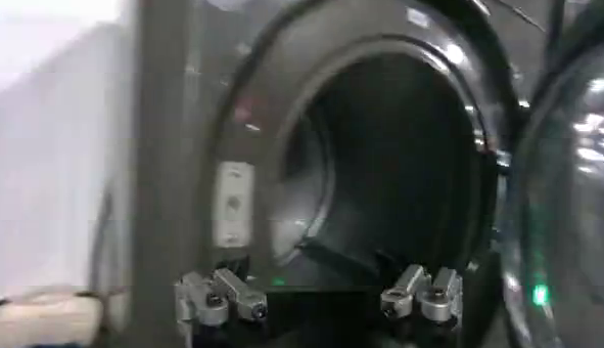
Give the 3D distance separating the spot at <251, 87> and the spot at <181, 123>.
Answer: Close to 8.1 centimetres.
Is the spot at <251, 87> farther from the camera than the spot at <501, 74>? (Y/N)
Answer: N
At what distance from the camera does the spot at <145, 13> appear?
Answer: Around 30.7 centimetres.
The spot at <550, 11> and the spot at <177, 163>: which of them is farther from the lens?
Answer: The spot at <550, 11> is deeper.
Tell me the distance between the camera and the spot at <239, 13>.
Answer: About 33.1 centimetres.
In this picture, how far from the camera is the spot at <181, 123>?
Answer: Approximately 31.7 centimetres.
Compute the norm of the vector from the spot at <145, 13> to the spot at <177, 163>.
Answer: About 13.7 centimetres, straight-line.
